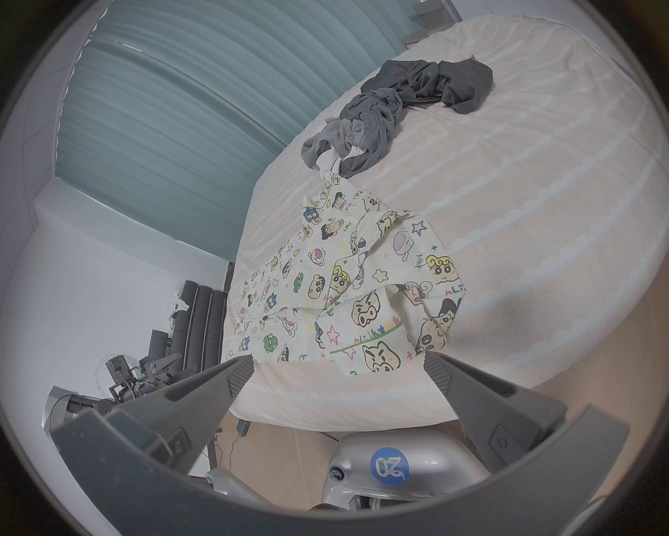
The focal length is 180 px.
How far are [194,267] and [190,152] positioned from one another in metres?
1.32

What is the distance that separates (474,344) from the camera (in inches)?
6.26

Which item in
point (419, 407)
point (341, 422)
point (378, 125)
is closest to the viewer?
point (419, 407)

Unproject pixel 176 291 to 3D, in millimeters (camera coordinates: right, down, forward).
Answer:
(-1821, 268, 1664)

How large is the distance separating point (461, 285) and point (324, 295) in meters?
0.23

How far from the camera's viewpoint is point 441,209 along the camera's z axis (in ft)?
0.80

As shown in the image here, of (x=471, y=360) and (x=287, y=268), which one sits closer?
(x=471, y=360)

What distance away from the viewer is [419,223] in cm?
25.5

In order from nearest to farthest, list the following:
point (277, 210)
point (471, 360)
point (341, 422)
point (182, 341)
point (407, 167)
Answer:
point (471, 360) → point (341, 422) → point (407, 167) → point (277, 210) → point (182, 341)

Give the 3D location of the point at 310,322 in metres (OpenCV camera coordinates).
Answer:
(-0.040, 0.092, 0.302)

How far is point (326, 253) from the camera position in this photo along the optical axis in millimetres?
374

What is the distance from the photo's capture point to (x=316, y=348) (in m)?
0.28

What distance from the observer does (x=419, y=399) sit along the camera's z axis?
0.586 feet

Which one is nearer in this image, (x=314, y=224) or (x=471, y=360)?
(x=471, y=360)

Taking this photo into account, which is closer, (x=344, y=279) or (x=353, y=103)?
(x=344, y=279)

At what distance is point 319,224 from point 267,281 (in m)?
0.23

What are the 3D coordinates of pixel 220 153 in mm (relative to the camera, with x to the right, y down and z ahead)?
(-976, -985, 1225)

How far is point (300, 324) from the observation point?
33.8 centimetres

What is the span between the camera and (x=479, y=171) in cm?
21.2

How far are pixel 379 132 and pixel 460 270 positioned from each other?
1.178 ft

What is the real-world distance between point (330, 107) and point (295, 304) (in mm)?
1158

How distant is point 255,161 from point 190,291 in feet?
5.16

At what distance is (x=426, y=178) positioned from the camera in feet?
0.91
